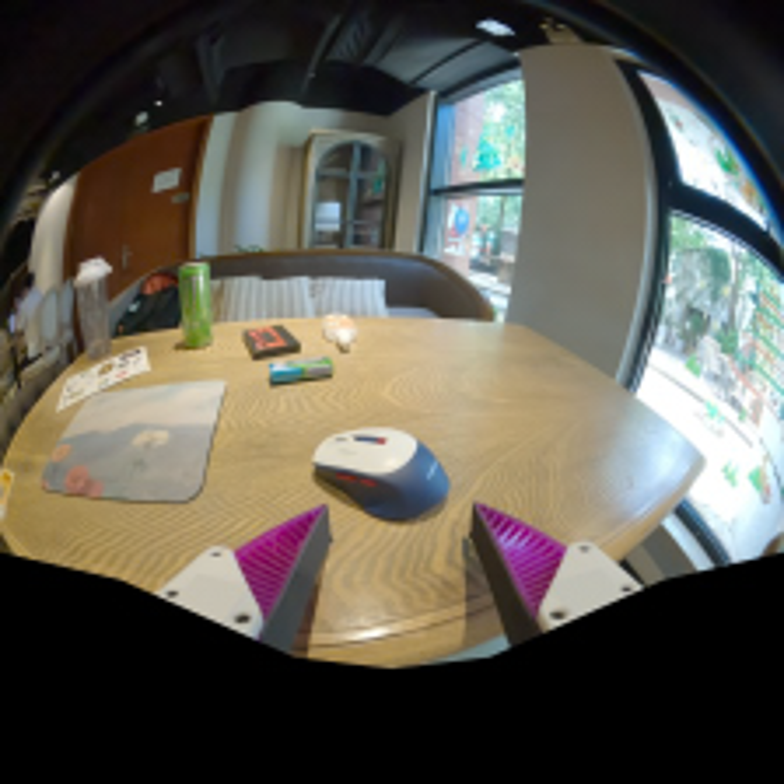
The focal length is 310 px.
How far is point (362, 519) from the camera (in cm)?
20.8
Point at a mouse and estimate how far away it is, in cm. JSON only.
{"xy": [386, 470], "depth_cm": 20.6}
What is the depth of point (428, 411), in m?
0.35
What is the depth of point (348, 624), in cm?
13.5
